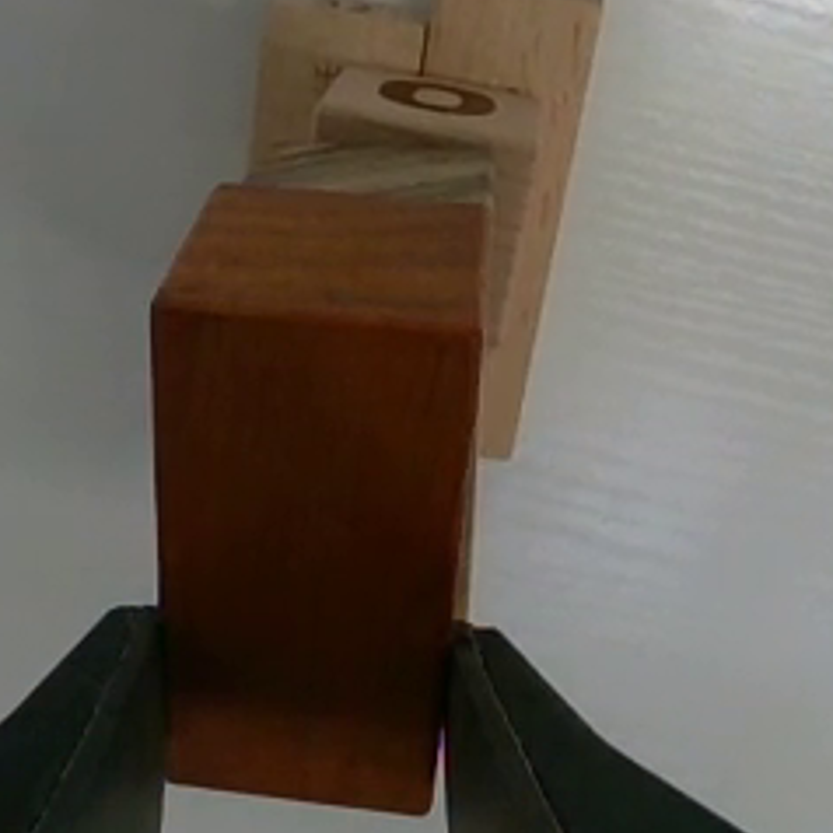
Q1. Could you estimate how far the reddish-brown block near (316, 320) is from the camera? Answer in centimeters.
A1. 12.0 cm

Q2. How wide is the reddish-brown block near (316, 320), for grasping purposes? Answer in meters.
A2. 0.029 m

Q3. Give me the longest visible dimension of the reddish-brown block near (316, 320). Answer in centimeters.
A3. 6.4 cm

